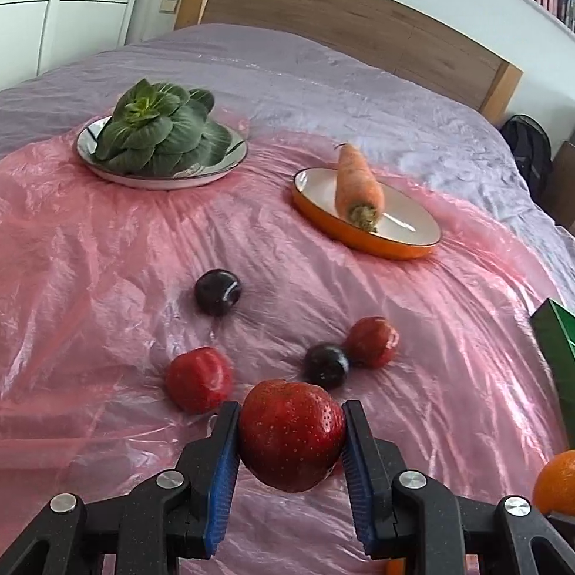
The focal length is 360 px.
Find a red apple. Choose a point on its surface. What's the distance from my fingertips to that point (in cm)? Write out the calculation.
Where the fingertips would meet: pixel (286, 412), depth ≈ 13.1 cm
Red apple: pixel (291, 424), depth ≈ 9.5 cm
Forward = object depth - fingertip depth = 9.5 - 13.1 = -3.6 cm
Right of the fingertips ≈ 0.1 cm
Down from the fingertips ≈ -0.6 cm
Straight-line distance = √(forward² + right² + down²) = √((-3.6)² + 0.1² + (-0.6)²) = 3.7 cm
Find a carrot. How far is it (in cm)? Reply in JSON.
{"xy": [359, 196], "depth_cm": 32.0}
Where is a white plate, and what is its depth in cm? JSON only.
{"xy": [85, 145], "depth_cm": 30.0}
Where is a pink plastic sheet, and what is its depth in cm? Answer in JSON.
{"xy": [26, 320], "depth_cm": 15.5}
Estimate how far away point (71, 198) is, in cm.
23.2
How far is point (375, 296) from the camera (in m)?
0.253
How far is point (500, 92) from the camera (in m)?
1.220
